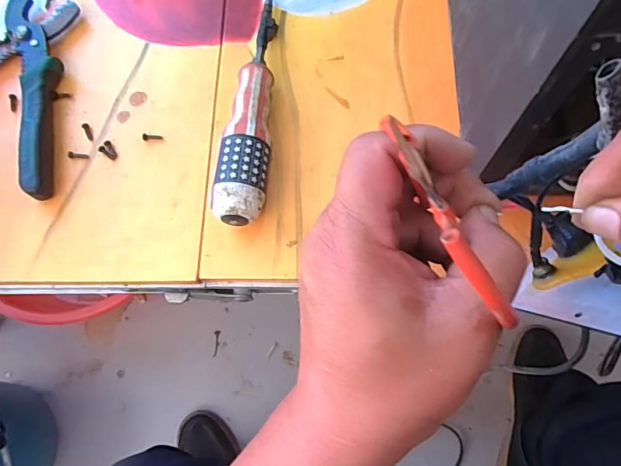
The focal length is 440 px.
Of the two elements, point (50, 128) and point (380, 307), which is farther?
point (50, 128)

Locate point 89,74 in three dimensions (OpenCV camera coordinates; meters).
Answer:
(-0.159, -0.115, 0.328)

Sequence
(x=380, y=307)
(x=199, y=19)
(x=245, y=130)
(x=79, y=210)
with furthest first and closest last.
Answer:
1. (x=199, y=19)
2. (x=79, y=210)
3. (x=245, y=130)
4. (x=380, y=307)

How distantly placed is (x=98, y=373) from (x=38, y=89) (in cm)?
62.3

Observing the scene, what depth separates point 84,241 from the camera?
293mm

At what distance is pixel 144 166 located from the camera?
307mm

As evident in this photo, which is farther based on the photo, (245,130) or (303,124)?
(303,124)

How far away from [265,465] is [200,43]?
28.8 cm

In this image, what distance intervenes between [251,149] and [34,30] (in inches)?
7.83

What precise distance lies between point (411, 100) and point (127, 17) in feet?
0.737

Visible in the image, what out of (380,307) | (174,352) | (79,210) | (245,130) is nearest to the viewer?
(380,307)

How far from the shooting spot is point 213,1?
34.7 centimetres

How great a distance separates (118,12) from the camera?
34.8 cm

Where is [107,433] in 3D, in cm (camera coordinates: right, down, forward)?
(-34.7, 34.4, 76.8)

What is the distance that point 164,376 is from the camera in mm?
808

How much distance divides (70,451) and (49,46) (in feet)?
2.321

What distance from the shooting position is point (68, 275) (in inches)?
11.45

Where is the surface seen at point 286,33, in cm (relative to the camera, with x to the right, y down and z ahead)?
(-1.7, -15.1, 33.9)

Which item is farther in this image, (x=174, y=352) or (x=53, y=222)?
(x=174, y=352)

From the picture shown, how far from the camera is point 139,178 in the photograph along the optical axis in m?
0.304

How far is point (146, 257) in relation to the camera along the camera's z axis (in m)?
0.283

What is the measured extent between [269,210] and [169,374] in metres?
0.627

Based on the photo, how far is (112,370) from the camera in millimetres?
793
